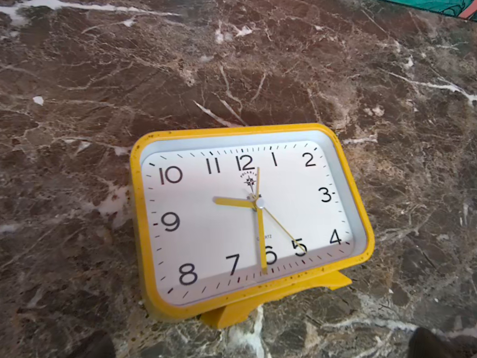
Query: Find the true width of the yellow clock.
Result: ~10.2 cm
